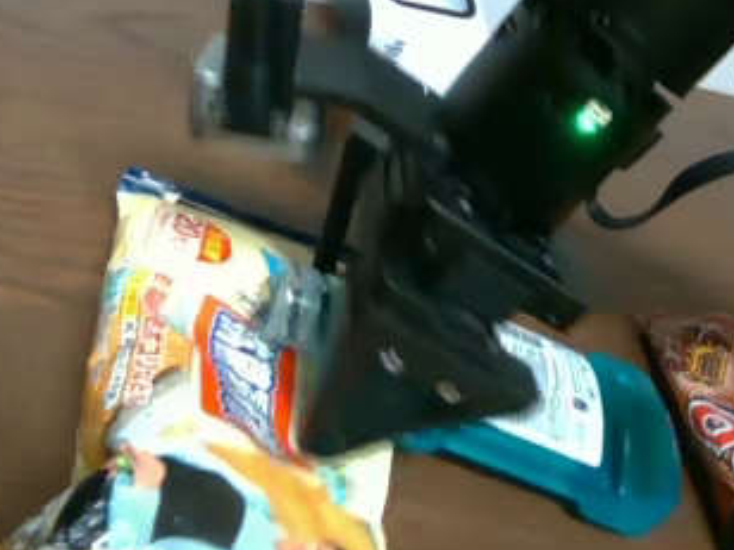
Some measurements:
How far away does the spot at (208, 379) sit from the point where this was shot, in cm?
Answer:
24.9 cm
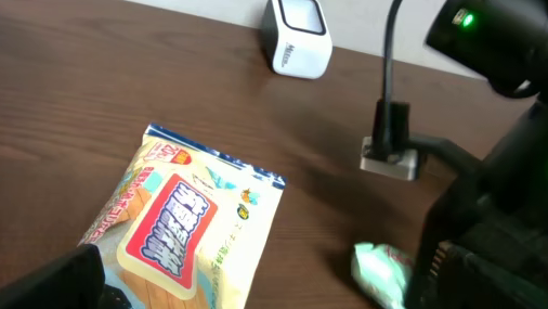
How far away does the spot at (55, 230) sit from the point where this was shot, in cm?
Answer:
24.2 cm
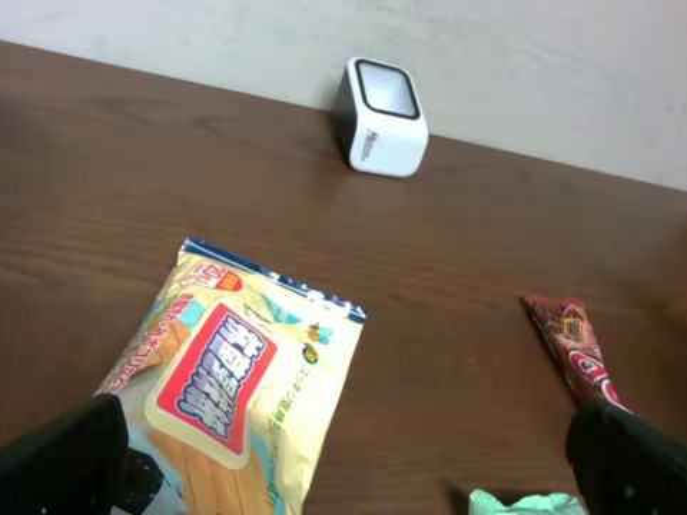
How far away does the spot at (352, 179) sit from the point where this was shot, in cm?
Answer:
50.5 cm
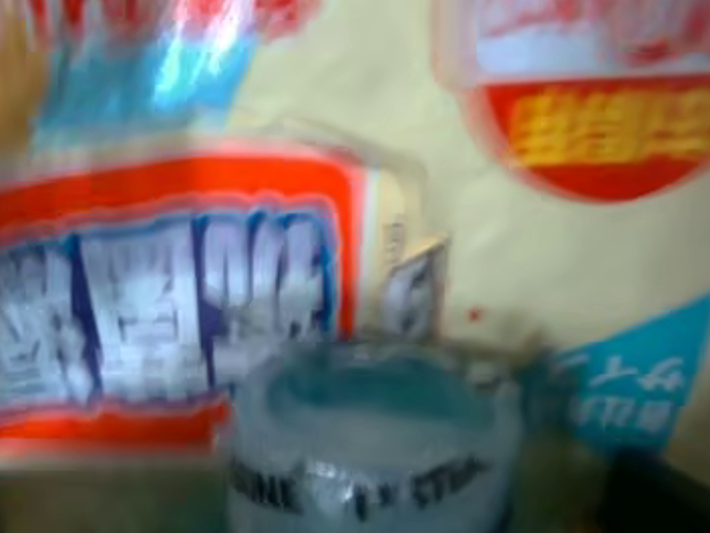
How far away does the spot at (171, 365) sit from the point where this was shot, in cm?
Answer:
7.7 cm
